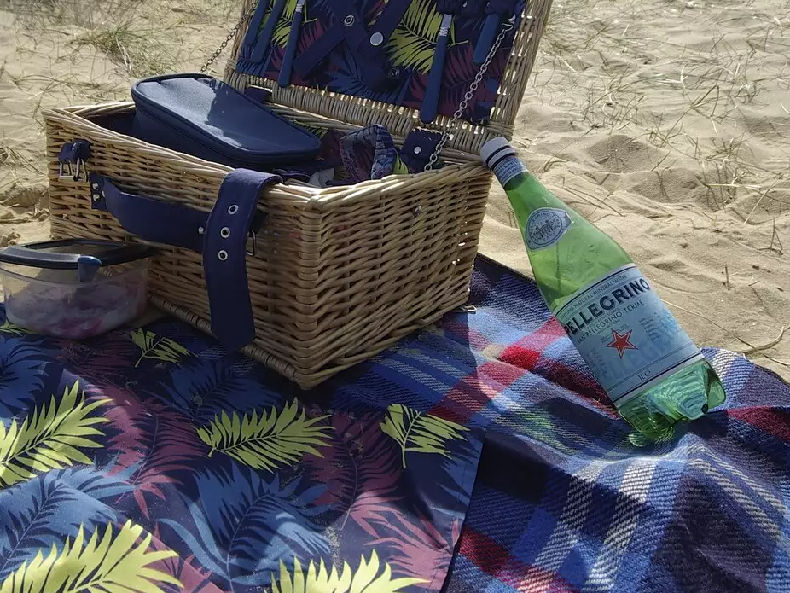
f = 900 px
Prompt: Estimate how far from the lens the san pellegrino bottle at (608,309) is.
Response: 70.5 cm

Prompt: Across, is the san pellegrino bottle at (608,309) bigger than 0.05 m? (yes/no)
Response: Yes

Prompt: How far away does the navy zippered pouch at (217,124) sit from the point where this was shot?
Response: 87.0 cm

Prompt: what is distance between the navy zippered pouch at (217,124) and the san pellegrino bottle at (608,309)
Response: 40.7 cm

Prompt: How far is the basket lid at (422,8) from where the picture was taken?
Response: 91.9 cm

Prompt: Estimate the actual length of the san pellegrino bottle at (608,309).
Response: 27.0 cm

